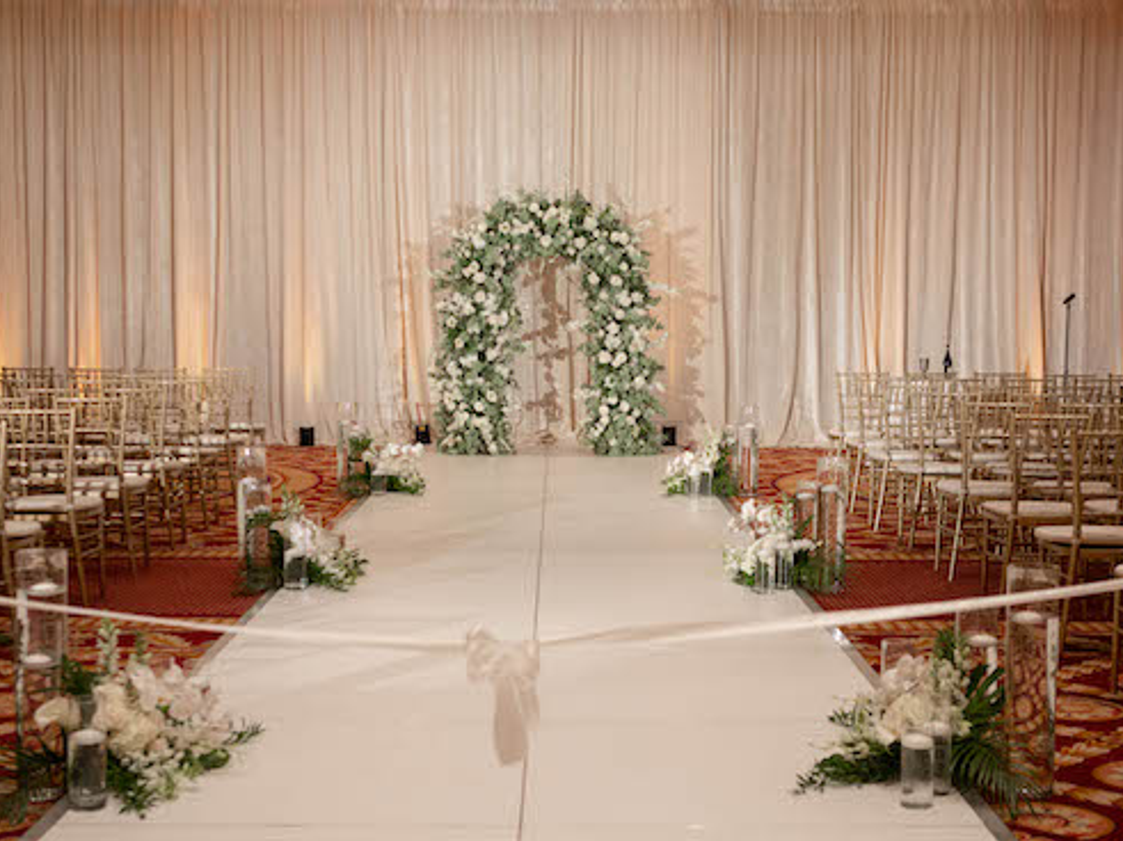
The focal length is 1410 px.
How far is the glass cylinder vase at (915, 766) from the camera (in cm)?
392.0
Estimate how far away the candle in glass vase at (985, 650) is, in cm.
425.8
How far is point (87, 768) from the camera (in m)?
3.852
